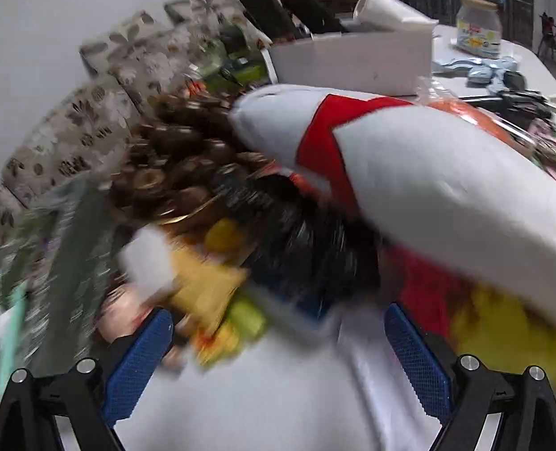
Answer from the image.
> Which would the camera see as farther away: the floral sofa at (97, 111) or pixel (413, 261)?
the floral sofa at (97, 111)
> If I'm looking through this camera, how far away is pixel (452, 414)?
47 mm
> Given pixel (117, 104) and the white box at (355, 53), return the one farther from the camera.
pixel (117, 104)
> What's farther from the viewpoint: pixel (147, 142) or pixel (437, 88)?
pixel (147, 142)
